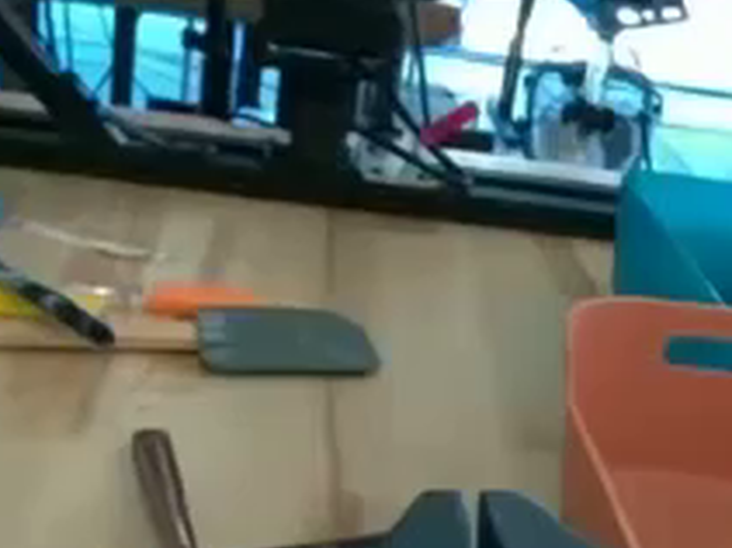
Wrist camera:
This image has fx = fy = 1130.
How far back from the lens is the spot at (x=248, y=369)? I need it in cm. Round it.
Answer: approx. 52 centimeters
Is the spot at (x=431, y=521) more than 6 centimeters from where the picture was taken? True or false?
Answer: true
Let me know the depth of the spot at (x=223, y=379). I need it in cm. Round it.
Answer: approx. 51 centimeters
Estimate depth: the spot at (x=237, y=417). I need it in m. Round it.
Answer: approx. 0.48 meters
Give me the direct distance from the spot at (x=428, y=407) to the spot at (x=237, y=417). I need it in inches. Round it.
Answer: approx. 4 inches
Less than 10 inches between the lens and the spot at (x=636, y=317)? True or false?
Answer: false
